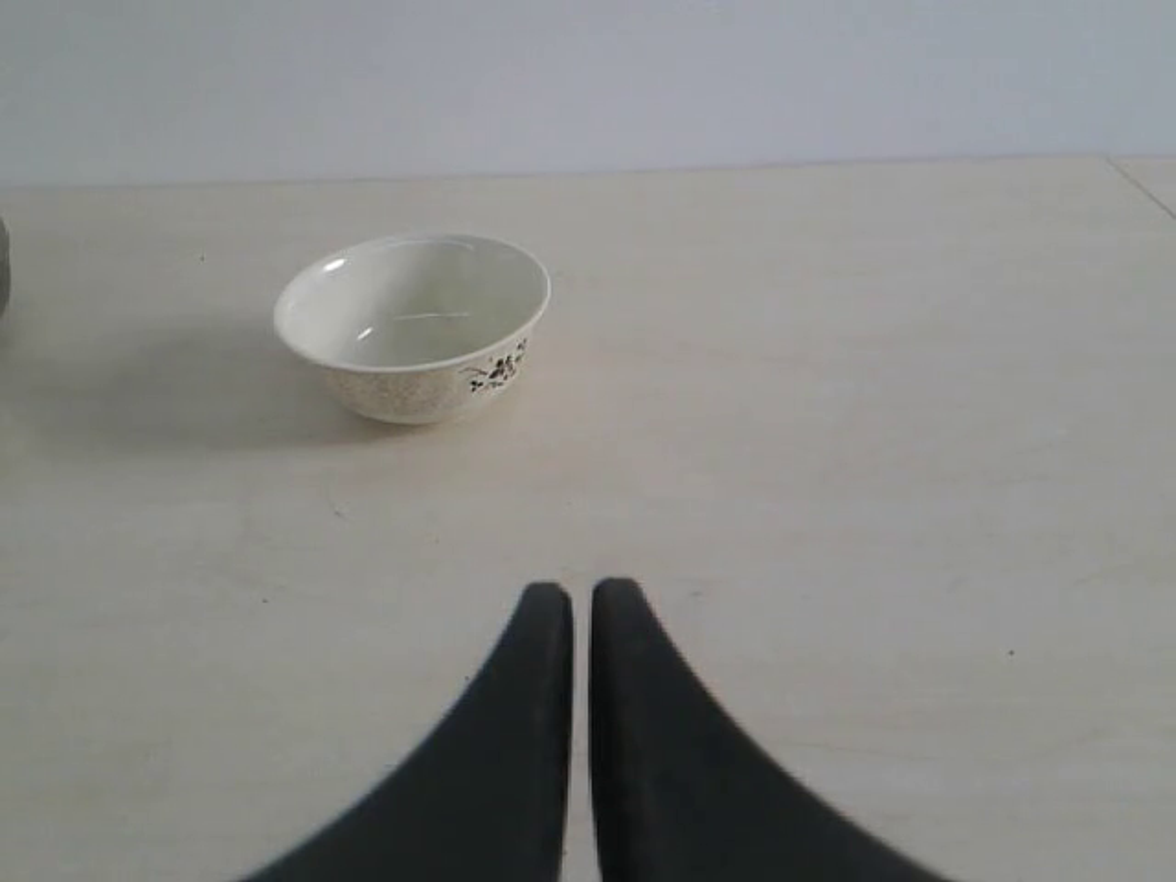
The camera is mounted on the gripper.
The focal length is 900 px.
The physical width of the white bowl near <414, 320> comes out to 11.1cm.
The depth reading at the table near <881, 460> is 40.1cm.
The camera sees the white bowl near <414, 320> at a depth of 47.4cm.
